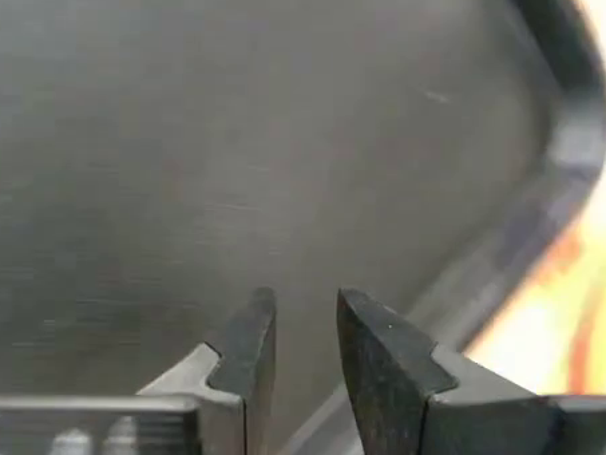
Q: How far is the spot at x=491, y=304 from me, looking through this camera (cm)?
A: 21.0 cm
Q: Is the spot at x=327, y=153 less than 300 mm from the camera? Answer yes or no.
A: yes
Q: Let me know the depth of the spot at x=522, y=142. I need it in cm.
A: 25.0 cm
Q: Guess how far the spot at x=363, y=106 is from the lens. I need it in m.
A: 0.204 m
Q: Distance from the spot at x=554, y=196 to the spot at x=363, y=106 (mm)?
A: 119 mm
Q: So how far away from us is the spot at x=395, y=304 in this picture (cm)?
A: 20.5 cm
